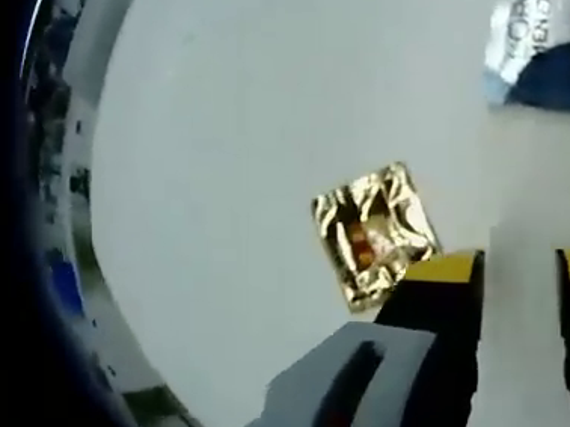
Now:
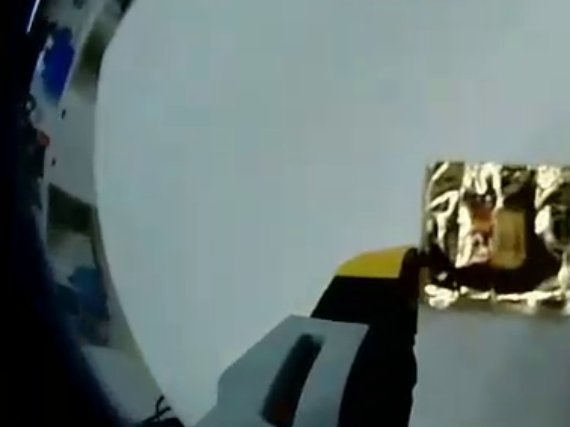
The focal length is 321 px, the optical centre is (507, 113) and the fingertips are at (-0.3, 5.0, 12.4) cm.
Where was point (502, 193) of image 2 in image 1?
[365, 207]
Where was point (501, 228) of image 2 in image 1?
[372, 232]
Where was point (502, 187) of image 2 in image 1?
[364, 202]
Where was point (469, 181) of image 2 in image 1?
[337, 208]
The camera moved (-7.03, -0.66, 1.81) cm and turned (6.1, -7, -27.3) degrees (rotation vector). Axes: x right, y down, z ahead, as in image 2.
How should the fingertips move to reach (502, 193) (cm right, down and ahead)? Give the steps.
Match in image 1: (365, 207)
Lens distortion: too large to triangulate
Depth ≈ 13.1 cm
Right of the camera = (x - centre x) × depth / focal length = (502 - 507) × 13.1 / 321 = -0.2 cm
Down from the camera = (y - centre y) × depth / focal length = (193 - 113) × 13.1 / 321 = 3.3 cm
Offset = (right, down, depth) - fingertips = (-0.2, 3.3, 13.1) - (-0.3, 5.0, 12.4) = (0.1, -1.7, 0.7) cm
Would the fingertips close on that exact spot? maybe
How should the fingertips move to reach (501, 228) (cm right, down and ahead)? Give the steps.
Match in image 1: (372, 232)
Lens distortion: too large to triangulate
Depth ≈ 12.5 cm
Right of the camera ≈ -0.2 cm
Down from the camera ≈ 4.7 cm
Offset = (right, down, depth) - fingertips = (-0.2, 4.7, 12.5) - (-0.3, 5.0, 12.4) = (0.1, -0.3, 0.1) cm
Would the fingertips close on that exact spot? yes
